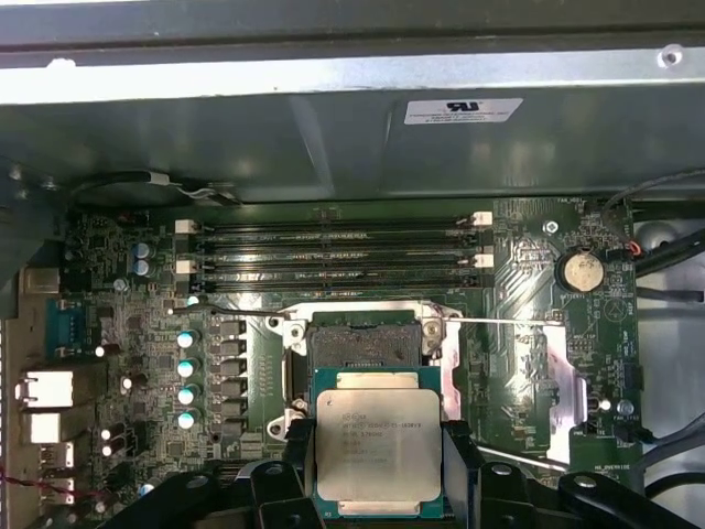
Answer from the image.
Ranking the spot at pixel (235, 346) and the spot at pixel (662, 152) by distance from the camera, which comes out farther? The spot at pixel (235, 346).
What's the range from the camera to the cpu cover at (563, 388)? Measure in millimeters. 177 mm.
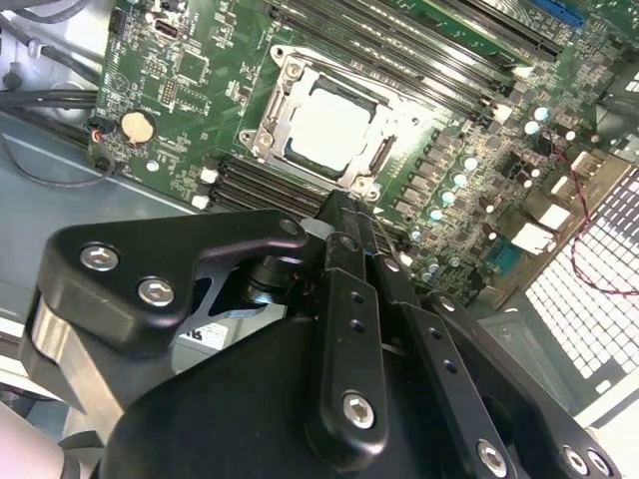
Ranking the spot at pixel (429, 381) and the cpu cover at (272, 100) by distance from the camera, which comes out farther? The cpu cover at (272, 100).
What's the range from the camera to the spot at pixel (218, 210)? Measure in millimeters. 283 mm.
